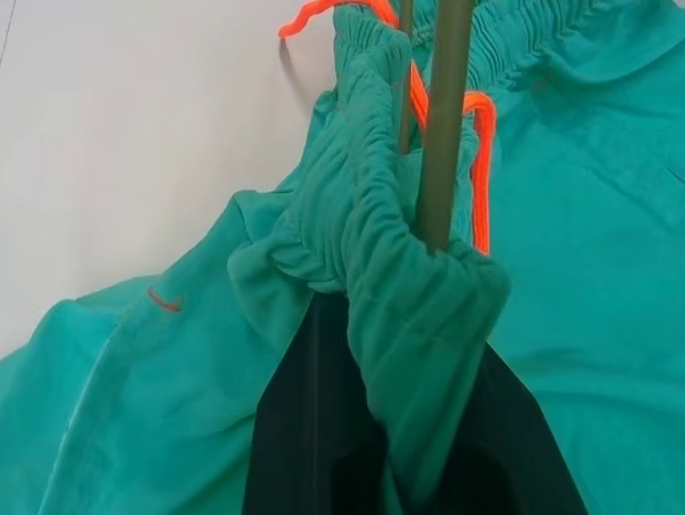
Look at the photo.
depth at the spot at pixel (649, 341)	16.2cm
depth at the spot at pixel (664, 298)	16.9cm
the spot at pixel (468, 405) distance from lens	5.9cm
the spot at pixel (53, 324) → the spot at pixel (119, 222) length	6.1cm
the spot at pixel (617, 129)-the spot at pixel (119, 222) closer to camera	The spot at pixel (617, 129)
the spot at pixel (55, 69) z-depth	27.7cm
